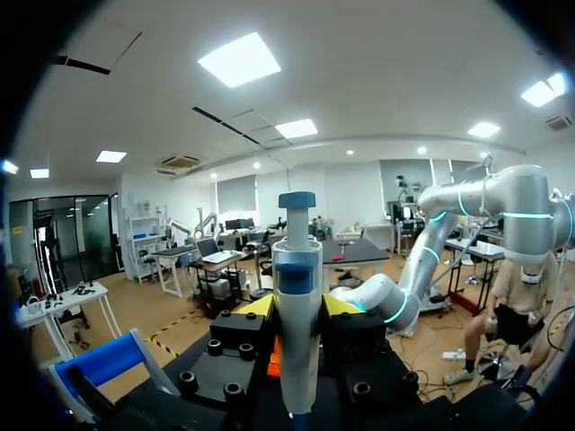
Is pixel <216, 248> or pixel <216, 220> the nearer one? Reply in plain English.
Looking at pixel <216, 248> and pixel <216, 220>, what sits nearer the lens is pixel <216, 248>.

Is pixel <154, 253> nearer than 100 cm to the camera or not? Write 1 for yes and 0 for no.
0

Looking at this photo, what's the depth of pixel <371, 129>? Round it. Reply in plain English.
Pixel <371, 129> appears at a camera distance of 296 cm.

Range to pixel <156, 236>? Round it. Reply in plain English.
The picture puts pixel <156, 236> at a depth of 375 cm.

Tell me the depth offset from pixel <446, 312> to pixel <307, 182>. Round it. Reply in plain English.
From the viewpoint, pixel <307, 182> is farther than pixel <446, 312> by approximately 363 cm.

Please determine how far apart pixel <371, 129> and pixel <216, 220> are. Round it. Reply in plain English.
The real-world distance between pixel <371, 129> and pixel <216, 220> is approximately 331 cm.

